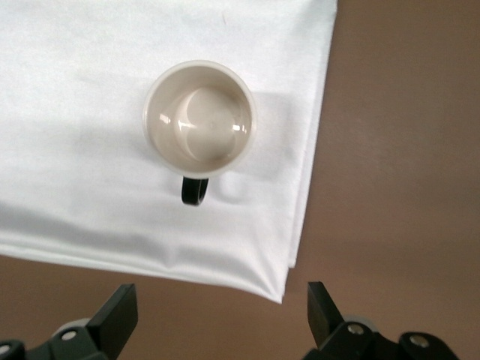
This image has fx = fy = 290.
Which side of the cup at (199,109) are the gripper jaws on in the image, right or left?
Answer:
right
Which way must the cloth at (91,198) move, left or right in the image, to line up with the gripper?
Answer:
right
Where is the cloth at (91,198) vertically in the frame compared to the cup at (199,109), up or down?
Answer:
down
